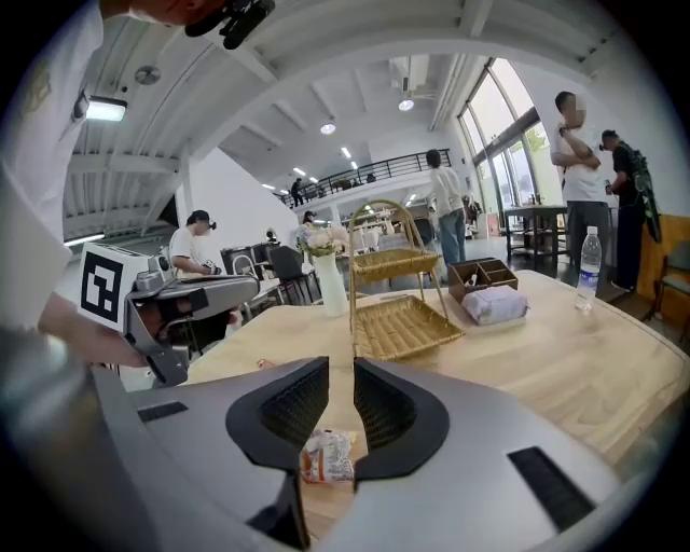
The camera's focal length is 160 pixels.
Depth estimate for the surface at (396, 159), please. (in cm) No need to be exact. 457 centimetres
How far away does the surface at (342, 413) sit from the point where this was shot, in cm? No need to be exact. 23 centimetres
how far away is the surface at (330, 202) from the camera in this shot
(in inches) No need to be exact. 215 inches
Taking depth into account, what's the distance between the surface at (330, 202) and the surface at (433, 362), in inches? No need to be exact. 233 inches
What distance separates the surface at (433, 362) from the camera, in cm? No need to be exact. 29 centimetres
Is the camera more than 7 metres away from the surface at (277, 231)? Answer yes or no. No
